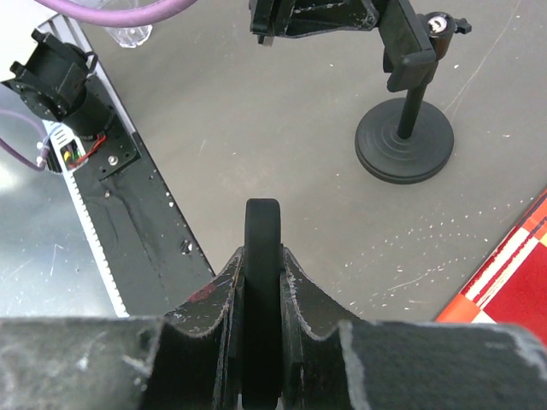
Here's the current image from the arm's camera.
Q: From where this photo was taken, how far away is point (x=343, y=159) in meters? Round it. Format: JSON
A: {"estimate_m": 0.42}
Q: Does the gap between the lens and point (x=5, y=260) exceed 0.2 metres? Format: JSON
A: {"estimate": true}
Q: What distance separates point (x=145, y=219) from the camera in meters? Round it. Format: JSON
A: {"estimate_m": 0.45}
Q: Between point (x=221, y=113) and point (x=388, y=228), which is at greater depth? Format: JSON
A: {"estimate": "point (x=221, y=113)"}
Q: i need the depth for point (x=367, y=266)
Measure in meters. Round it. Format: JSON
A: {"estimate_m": 0.37}
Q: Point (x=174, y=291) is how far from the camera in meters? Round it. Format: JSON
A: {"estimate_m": 0.40}
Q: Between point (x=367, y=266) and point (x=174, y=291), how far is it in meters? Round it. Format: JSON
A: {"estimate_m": 0.23}
